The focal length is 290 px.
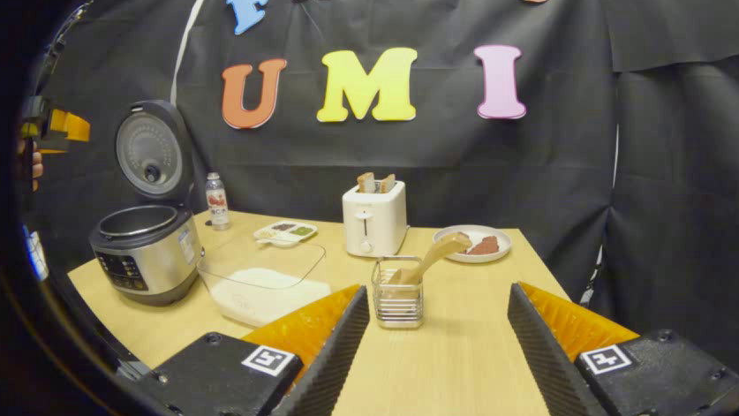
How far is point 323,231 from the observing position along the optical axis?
2.858ft

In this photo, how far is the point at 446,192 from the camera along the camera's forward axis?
931mm

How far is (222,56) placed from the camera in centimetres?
98.3

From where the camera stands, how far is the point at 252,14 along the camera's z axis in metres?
0.92

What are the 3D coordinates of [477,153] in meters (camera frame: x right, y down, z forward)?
(0.355, -0.205, 0.870)

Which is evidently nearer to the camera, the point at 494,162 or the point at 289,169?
the point at 494,162

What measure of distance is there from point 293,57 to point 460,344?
3.752ft

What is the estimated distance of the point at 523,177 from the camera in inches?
33.42

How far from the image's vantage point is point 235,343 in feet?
0.28

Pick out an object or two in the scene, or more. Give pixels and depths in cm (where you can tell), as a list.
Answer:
- table [449,385]: 28.3 cm
- toaster [374,219]: 65.6 cm
- chopstick holder [398,294]: 42.1 cm
- plate [471,244]
- wooden spoon [432,258]: 39.7 cm

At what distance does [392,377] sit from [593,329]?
310 millimetres

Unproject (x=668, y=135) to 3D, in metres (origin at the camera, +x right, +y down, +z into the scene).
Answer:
(0.872, -0.222, 0.451)

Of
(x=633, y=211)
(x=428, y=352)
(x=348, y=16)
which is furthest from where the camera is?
(x=348, y=16)

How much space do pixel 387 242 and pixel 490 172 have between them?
47.1cm

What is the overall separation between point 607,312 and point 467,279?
0.82 metres

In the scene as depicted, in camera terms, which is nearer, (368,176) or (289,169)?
(368,176)

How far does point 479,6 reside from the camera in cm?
73.6

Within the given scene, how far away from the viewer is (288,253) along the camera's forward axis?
0.72 metres
